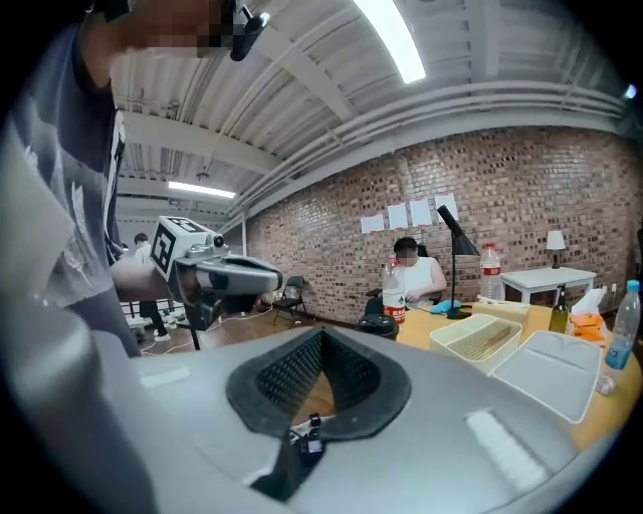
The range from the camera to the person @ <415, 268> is 127 centimetres.
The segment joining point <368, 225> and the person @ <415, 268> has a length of 85 centimetres.
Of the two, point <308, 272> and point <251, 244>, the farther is point <251, 244>.
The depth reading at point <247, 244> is 395 centimetres.
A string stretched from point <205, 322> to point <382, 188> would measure 205 centimetres.
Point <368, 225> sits 190 centimetres from the camera.
